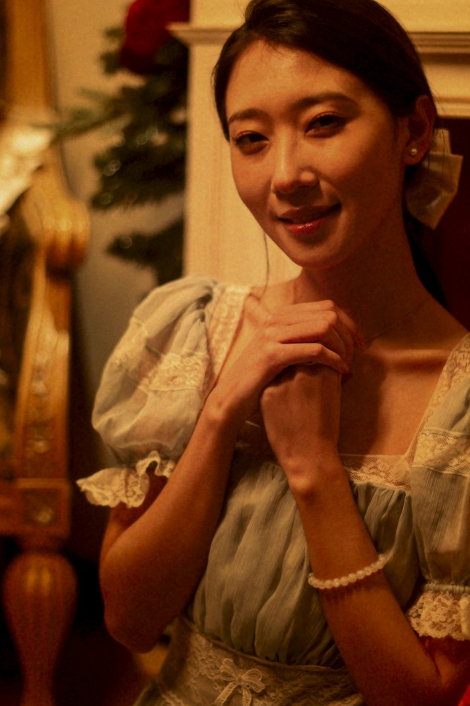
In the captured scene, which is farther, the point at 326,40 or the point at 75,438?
the point at 75,438

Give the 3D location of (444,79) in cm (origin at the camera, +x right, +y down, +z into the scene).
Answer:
(33, -43, 148)

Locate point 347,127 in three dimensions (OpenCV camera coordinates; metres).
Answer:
(0.09, -0.19, 0.79)

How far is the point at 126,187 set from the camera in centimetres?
186

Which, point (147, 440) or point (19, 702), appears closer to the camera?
point (147, 440)

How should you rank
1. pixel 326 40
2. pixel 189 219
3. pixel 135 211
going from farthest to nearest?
1. pixel 135 211
2. pixel 189 219
3. pixel 326 40

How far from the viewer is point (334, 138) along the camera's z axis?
787mm

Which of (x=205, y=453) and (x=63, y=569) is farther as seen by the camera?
(x=63, y=569)

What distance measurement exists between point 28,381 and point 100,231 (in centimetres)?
82

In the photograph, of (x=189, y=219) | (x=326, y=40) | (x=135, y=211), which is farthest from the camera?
(x=135, y=211)

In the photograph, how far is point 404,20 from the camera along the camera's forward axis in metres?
1.47

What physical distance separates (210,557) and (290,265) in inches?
32.3

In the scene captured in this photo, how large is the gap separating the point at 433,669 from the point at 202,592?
8.3 inches

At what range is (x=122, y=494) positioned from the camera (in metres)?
0.88

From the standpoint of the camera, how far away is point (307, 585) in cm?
80

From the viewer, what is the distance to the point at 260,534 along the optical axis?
0.83m

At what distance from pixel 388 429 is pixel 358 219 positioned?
19cm

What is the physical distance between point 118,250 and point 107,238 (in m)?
0.48

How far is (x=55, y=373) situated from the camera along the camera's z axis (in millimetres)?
1708

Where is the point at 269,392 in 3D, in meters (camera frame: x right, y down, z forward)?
(0.03, 0.03, 0.80)

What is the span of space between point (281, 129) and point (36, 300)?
3.49 ft

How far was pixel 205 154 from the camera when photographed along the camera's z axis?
5.53 feet

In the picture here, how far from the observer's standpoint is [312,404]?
79cm
